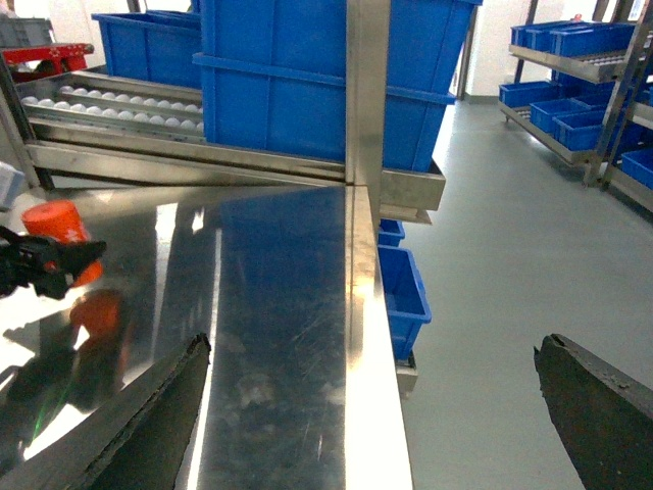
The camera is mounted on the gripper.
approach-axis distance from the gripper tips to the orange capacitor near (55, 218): 29.1cm
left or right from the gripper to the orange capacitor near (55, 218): left
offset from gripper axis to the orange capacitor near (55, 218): 29.3cm left, 10.5cm down
